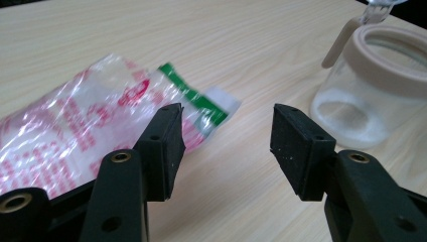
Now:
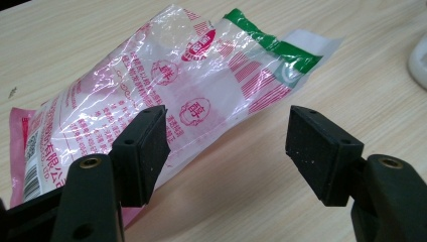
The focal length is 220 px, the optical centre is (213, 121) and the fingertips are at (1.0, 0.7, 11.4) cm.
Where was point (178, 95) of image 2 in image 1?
[112, 137]
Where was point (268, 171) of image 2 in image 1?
[194, 204]
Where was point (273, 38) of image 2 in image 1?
[196, 92]
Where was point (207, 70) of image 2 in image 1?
[140, 115]
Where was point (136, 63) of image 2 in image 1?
[72, 105]
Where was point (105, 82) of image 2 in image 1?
[36, 123]
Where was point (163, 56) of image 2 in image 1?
[101, 100]
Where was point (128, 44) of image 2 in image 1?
[65, 87]
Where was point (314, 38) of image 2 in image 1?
[226, 97]
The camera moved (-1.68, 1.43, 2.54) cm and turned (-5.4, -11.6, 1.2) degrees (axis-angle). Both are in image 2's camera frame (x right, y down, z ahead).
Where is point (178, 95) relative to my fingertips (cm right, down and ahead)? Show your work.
Same point in image 1: (112, 137)
Lens distortion: small
Without the rotation = (112, 137) rotated by (5.4, 11.6, -1.2) degrees = (162, 117)
Disparity in y = 117 - 95 = 22 px
Pixels from centre = 117 - 121 = -4 px
Depth = (focal length * move down - pixels from centre * move ahead) / disparity = (220 * 1.43 - (-4) * 2.54) / 22 = (314.6 - (-10.16)) / 22 = 324.76 / 22 = 14.8 cm
Right of the camera = (x - centre x) * depth / focal length = (178 - 213) * 14.8 / 220 = -2.4 cm
Down from the camera = (y - centre y) * depth / focal length = (95 - 121) * 14.8 / 220 = -1.7 cm
From the fingertips = (right, down, depth) - fingertips = (-2.4, -1.7, 14.8) - (1.0, 0.7, 11.4) = (-3.4, -2.4, 3.4) cm
Would closing now pinch that exact spot? no
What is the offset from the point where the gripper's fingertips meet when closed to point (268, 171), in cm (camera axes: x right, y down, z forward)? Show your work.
Same point in image 1: (194, 204)
Lens distortion: small
Without the rotation = (194, 204) rotated by (5.4, 11.6, -1.2) degrees = (240, 181)
Disparity in x = 240 - 268 = -28 px
Pixels from centre = 240 - 213 = 27 px
Depth = (focal length * move right - pixels from centre * move ahead) / disparity = (220 * (-1.68) - 27 * 2.54) / (-28) = (-369.6 - 68.58) / (-28) = -438.18 / (-28) = 15.6 cm
Right of the camera = (x - centre x) * depth / focal length = (268 - 213) * 15.6 / 220 = 3.9 cm
Down from the camera = (y - centre y) * depth / focal length = (171 - 121) * 15.6 / 220 = 3.5 cm
From the fingertips = (right, down, depth) - fingertips = (3.9, 3.5, 15.6) - (1.0, 0.7, 11.4) = (2.9, 2.8, 4.2) cm
Would closing now pinch that exact spot? no
